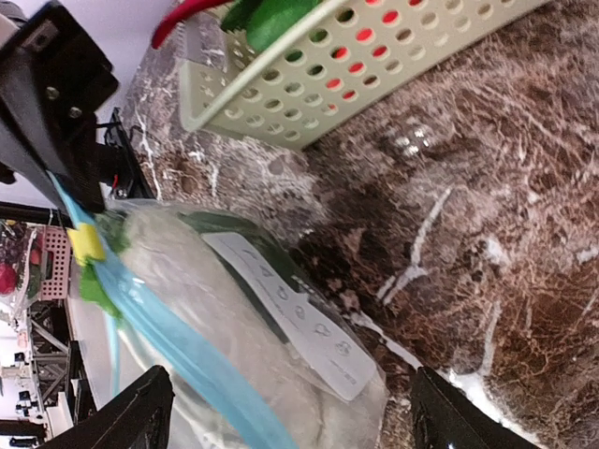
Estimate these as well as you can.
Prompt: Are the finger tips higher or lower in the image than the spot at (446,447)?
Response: Higher

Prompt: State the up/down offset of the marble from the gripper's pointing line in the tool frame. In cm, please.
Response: 2.7 up

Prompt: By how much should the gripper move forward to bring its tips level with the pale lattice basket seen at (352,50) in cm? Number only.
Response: 9.2

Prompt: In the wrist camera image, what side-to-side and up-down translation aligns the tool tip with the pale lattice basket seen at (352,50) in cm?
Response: 2.8 right; 10.3 up

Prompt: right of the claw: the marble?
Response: Yes

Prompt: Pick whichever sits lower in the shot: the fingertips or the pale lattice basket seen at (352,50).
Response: The fingertips

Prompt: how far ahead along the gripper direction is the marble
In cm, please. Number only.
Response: 7.5

